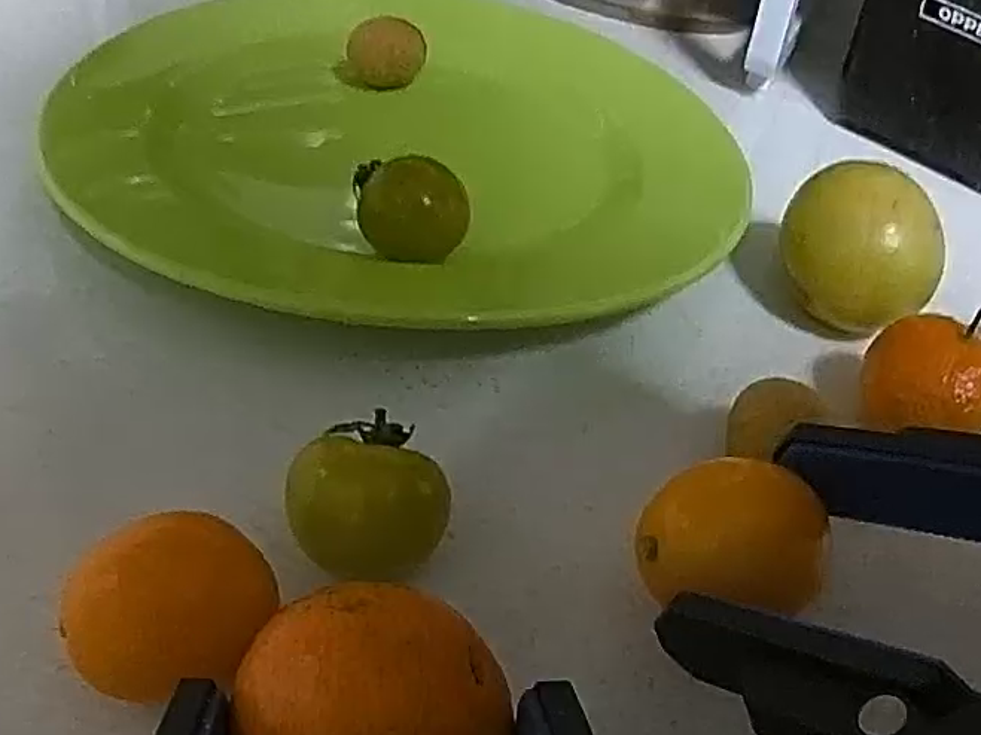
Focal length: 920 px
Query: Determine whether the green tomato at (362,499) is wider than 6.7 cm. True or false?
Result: False.
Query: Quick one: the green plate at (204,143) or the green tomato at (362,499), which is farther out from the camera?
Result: The green plate is the more distant one.
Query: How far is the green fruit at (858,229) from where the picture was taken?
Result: I'd say 21.3 cm.
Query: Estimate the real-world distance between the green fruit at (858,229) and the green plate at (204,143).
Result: About 19.3 cm, straight-line.
